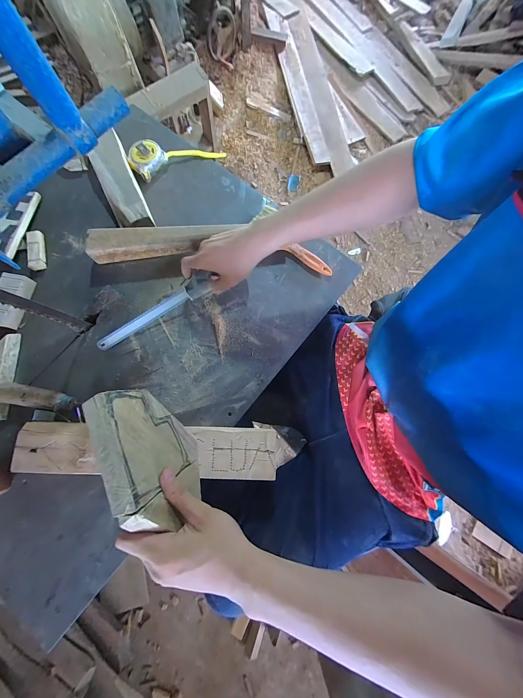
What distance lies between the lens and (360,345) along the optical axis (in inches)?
17.88

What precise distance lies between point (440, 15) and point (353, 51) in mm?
670

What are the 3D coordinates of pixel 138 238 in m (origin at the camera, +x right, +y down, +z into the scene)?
(-0.220, -0.197, 0.463)

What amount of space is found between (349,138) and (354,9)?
1007 millimetres

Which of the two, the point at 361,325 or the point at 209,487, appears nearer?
the point at 209,487

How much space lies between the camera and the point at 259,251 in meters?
0.39

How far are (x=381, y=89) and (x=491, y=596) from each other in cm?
231.4

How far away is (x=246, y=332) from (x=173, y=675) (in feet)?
4.22

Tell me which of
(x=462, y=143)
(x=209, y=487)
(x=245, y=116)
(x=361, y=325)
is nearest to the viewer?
(x=462, y=143)

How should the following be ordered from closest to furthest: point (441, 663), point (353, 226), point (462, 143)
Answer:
point (441, 663) < point (462, 143) < point (353, 226)

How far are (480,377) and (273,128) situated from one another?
1.89 m

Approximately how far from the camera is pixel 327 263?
510 mm

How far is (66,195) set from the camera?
21.08 inches

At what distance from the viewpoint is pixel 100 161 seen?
495mm

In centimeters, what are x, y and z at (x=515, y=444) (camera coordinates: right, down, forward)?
(20.5, 7.7, 20.8)

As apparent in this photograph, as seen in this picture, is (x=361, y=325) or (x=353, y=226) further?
(x=361, y=325)

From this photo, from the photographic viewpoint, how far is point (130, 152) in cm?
52.7

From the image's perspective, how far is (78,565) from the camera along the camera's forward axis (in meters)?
0.39

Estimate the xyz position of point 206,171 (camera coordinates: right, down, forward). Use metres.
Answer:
(-0.116, -0.378, 0.551)

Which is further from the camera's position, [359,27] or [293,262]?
[359,27]

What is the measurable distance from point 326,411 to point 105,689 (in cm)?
118.5

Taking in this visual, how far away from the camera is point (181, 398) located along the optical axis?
44.6 cm

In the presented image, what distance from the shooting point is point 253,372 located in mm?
460
